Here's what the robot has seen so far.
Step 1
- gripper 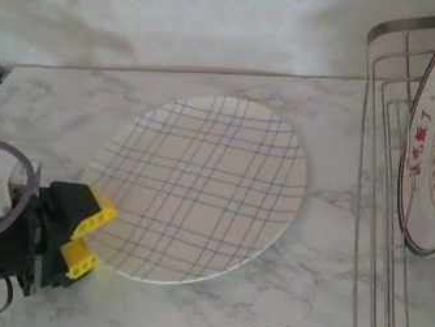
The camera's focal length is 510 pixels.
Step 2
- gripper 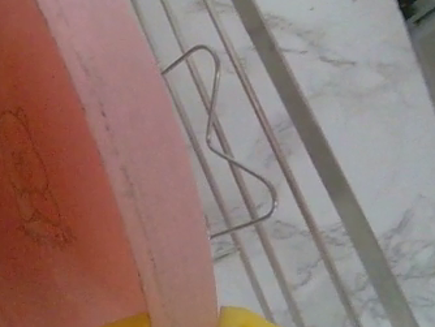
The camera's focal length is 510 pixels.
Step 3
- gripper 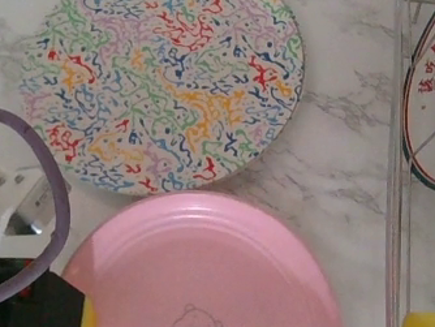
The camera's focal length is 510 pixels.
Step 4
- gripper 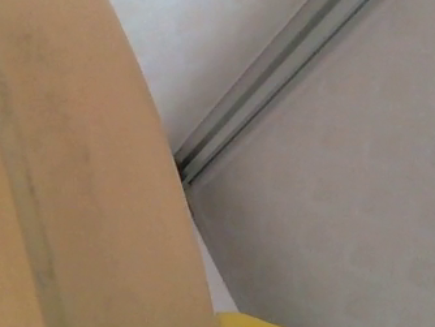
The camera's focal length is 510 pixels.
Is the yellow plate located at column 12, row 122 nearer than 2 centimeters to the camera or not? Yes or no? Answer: No
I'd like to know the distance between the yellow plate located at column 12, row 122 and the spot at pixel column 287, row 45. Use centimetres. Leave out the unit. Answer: 42.1
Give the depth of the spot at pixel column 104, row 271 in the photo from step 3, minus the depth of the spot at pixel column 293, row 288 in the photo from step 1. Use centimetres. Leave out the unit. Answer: -8.1
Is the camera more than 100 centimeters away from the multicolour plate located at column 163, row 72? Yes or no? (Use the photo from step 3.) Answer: No
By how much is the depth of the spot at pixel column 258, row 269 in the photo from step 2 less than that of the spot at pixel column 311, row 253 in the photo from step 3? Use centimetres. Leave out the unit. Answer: 7.1
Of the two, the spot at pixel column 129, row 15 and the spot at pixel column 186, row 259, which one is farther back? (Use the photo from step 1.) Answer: spot at pixel column 129, row 15
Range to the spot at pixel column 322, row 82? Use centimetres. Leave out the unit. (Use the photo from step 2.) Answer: 35.6
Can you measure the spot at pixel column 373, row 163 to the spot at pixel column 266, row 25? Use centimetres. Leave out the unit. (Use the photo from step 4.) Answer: 14.8
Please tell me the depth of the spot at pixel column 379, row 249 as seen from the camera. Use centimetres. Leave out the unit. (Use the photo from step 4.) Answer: 45.2
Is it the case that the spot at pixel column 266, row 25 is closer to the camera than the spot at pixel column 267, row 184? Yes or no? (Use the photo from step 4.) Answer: Yes
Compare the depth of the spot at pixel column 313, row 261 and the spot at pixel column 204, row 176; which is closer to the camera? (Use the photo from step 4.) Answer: spot at pixel column 313, row 261
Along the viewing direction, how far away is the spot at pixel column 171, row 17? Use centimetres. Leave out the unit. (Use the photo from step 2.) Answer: 31.9
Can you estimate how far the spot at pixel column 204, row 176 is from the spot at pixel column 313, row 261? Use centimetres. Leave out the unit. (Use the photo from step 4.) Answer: 15.5
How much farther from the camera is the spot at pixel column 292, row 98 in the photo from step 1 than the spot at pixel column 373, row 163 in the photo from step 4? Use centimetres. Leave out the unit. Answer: 16.7
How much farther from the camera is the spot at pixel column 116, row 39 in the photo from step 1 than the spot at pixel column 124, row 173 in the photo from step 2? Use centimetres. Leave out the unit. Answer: 63.9
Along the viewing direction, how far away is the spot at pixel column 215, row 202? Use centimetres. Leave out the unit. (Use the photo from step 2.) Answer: 30.4
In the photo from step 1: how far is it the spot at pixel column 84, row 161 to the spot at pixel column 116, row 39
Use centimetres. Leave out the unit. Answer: 18.3
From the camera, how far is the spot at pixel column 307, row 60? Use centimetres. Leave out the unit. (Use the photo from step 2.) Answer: 35.6
